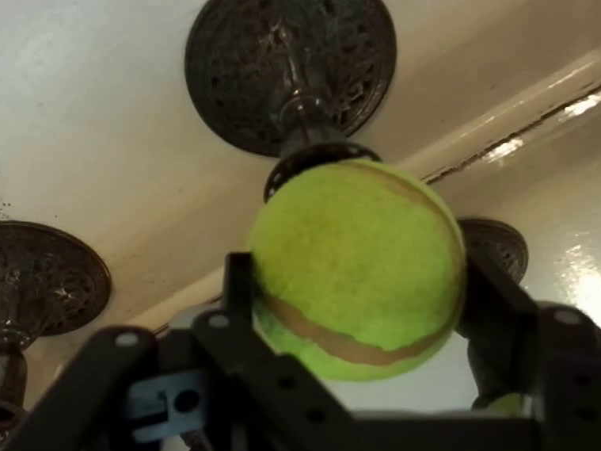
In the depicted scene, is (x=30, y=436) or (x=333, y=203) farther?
(x=333, y=203)

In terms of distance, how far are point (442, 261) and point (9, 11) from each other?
18.7 cm

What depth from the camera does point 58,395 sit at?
3.78 inches

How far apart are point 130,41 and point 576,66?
200 mm

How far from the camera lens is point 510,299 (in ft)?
0.46

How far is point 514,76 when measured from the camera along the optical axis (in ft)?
0.90

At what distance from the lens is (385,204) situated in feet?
0.51

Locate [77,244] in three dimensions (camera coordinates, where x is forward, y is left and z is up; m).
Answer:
(0.304, 0.120, -0.010)

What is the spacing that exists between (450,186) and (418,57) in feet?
0.27

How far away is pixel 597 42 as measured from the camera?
267 millimetres

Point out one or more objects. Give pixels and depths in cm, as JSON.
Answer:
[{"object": "yellow-green ball", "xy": [359, 288], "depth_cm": 15.0}, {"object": "similar dark holder", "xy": [20, 281], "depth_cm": 30.0}]

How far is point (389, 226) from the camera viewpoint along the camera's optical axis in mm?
154

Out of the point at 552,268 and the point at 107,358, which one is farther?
the point at 552,268

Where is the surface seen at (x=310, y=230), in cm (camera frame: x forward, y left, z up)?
(15.4, -0.2, -0.1)

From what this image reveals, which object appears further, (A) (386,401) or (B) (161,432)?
(A) (386,401)

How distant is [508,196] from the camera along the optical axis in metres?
0.33

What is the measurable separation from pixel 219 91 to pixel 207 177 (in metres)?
0.06

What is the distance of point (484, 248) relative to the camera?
338 millimetres
